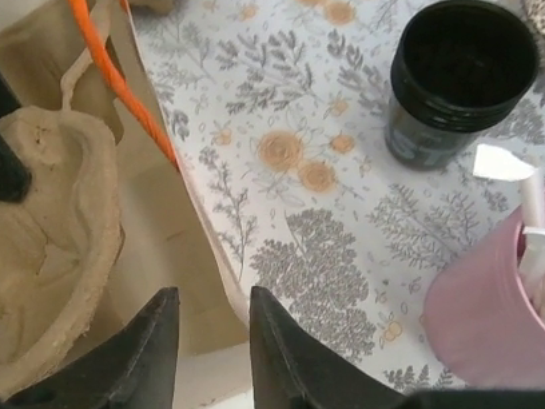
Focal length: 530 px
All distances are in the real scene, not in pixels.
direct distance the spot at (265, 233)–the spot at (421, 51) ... 183 mm
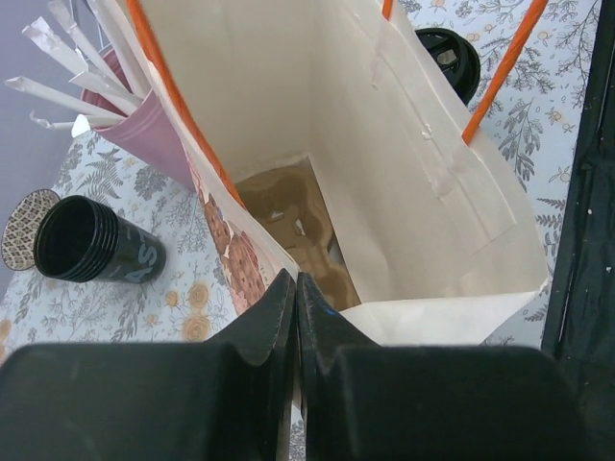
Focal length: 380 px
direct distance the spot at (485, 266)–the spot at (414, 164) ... 66 mm
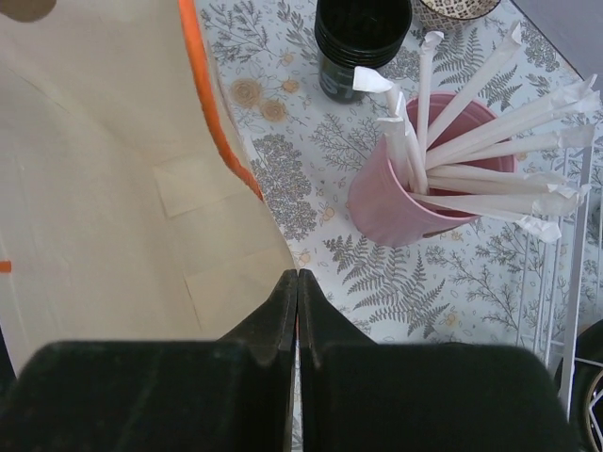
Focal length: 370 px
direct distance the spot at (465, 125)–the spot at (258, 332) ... 295 mm
